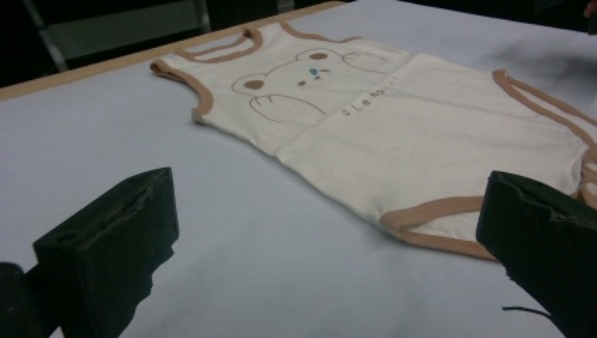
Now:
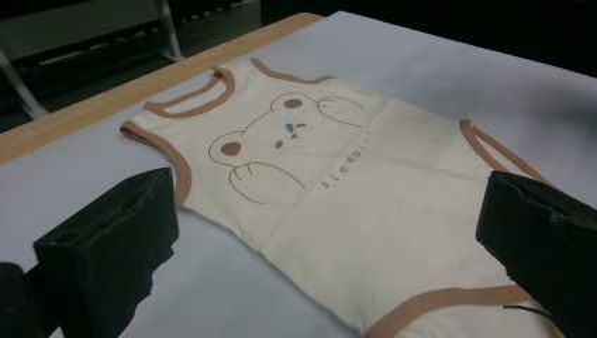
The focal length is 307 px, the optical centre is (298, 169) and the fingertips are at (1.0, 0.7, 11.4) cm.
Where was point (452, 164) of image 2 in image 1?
[484, 103]
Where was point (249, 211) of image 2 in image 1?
[267, 126]
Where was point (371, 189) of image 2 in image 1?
[394, 117]
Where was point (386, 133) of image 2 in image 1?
[412, 78]
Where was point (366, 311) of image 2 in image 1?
[383, 205]
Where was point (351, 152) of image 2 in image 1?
[375, 91]
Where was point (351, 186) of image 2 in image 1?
[373, 115]
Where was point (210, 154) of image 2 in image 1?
[233, 87]
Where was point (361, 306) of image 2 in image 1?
[377, 201]
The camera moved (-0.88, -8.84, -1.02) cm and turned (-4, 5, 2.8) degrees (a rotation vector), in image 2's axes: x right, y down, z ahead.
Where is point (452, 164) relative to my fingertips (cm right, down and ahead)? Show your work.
In image 1: (484, 103)
Lens distortion: small
With the camera's turn undone = (484, 103) rotated by (4, -5, -2.8) degrees = (448, 76)
Disparity in y = 76 - 164 = -88 px
Pixels from centre = 76 - 169 = -93 px
Depth = (focal length * move down - pixels from centre * move ahead) / disparity = (307 * (-8.84) - (-93) * (-1.02)) / (-88) = (-2713.88 - 94.86) / (-88) = -2808.74 / (-88) = 31.9 cm
Right of the camera: about 16.2 cm
Down from the camera: about -0.6 cm
From the fingertips = (right, down, depth) - fingertips = (16.2, -0.6, 31.9) - (1.0, 0.7, 11.4) = (15.2, -1.3, 20.5) cm
Is that point where the fingertips would close? no
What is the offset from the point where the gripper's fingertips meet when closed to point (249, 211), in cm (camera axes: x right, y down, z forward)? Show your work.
In image 1: (267, 126)
Lens distortion: small
With the camera's turn undone = (267, 126) rotated by (4, -5, -2.8) degrees = (236, 105)
Disparity in y = 105 - 211 = -106 px
Pixels from centre = 105 - 169 = -64 px
Depth = (focal length * move down - pixels from centre * move ahead) / disparity = (307 * (-8.84) - (-64) * (-1.02)) / (-106) = (-2713.88 - 65.28) / (-106) = -2779.16 / (-106) = 26.2 cm
Right of the camera = (x - centre x) * depth / focal length = (249 - 298) * 26.2 / 307 = -4.2 cm
Down from the camera = (y - centre y) * depth / focal length = (211 - 169) * 26.2 / 307 = 3.6 cm
From the fingertips = (right, down, depth) - fingertips = (-4.2, 3.6, 26.2) - (1.0, 0.7, 11.4) = (-5.2, 2.9, 14.8) cm
Is that point where the fingertips would close? no
